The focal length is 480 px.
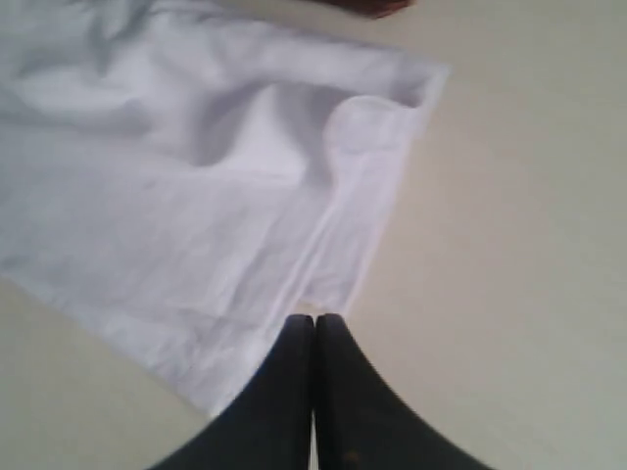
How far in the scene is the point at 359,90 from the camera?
29.7cm

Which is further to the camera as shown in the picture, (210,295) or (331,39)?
(331,39)

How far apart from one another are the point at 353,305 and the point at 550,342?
0.346 ft

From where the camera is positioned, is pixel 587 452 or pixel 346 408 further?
pixel 587 452

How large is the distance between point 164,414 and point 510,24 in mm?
326

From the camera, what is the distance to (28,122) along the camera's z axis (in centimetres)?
27.5

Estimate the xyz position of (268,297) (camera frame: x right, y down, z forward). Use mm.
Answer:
(-22, 45, 252)

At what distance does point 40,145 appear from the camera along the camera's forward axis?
0.890ft

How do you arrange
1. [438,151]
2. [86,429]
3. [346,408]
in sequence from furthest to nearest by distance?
[438,151]
[86,429]
[346,408]

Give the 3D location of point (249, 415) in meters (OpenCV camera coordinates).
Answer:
(-0.009, 0.031, 0.074)

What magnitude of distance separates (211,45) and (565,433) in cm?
28.5

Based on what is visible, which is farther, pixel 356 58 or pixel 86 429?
pixel 356 58

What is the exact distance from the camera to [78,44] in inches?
11.02

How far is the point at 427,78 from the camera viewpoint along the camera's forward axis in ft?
1.020

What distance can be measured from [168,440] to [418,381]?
0.413 ft

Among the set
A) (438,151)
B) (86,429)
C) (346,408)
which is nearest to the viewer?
(346,408)

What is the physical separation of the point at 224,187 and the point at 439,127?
5.39 inches

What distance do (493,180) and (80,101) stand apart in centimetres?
24.3

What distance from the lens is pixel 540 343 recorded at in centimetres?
25.7

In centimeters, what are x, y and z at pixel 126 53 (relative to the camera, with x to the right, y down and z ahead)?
(-10.7, -9.2, 28.2)

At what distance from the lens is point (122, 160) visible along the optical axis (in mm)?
266

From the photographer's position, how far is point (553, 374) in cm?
25.2

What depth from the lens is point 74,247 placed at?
259 mm
